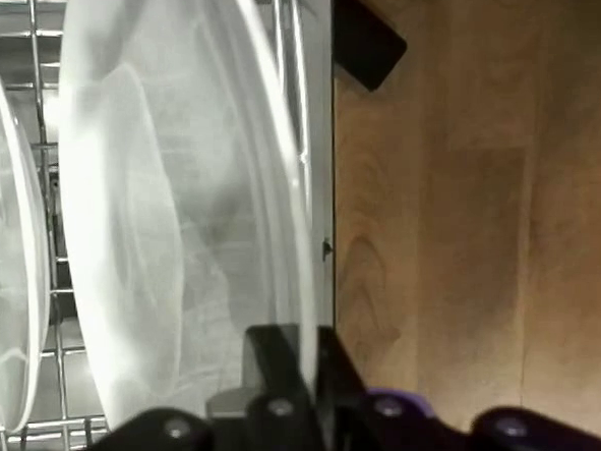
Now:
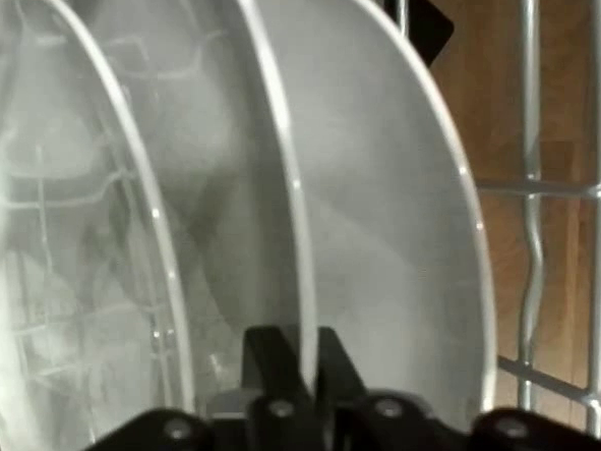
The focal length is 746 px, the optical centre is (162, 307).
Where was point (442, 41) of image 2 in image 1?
[395, 57]
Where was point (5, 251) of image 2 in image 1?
out of view
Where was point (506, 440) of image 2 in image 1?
on the gripper
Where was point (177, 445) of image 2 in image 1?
on the gripper
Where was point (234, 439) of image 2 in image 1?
on the gripper
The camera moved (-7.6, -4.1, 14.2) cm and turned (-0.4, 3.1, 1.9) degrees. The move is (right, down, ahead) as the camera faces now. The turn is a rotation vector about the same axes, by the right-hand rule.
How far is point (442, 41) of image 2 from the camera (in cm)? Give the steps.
In image 1: (395, 57)
Lens distortion: small
Corrected for the turn = (395, 57) rotated by (0.4, -3.1, -1.9) degrees = (344, 48)
Shift in x = 344 − 442 = -98 px
Pixels from centre = 344 − 162 = 182 px
Depth = (focal length × move right − pixels from centre × move ahead) / shift = (746 × (-7.6) − 182 × 14.2) / (-98) = (-5669.6 − 2584.4) / (-98) = -8254 / (-98) = 84.2 cm
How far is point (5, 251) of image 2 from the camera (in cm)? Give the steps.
In image 1: out of view, so can't triangulate
Depth by eye ≈ 29.1 cm
